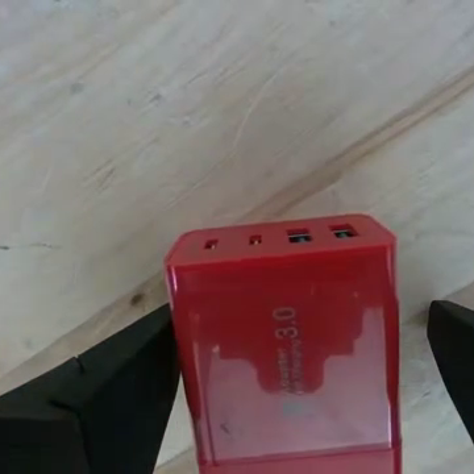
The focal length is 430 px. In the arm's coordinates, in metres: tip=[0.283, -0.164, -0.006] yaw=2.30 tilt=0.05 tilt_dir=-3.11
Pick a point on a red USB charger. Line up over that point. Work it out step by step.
Red USB charger: at (285, 345)
Spot straight below the gripper: (304, 315)
Error right in the image ≈ -0.007 m
Error up in the image ≈ 0.005 m (measured parallel to the ground, though from here the point appears below the landing spot)
Image right, in the arm's axes = (cos(yaw), sin(yaw)) = (cos(2.30), sin(2.30)) = (-0.666, 0.746)
Image up, in the arm's axes = (-sin(yaw), cos(yaw)) = (-0.746, -0.666)
Move = error right · image right + error up · image up = -0.007 · (-0.666, 0.746) + 0.005 · (-0.746, -0.666) = (0.001, -0.009) m
Target = tip + move = (0.283, -0.164) + (0.001, -0.009) = (0.284, -0.173) m
Distance to move = √(0.001² + (-0.009)²) = 0.009 m
Lined up before the move (within 0.02 m)? 0.009 < 0.02, so yes
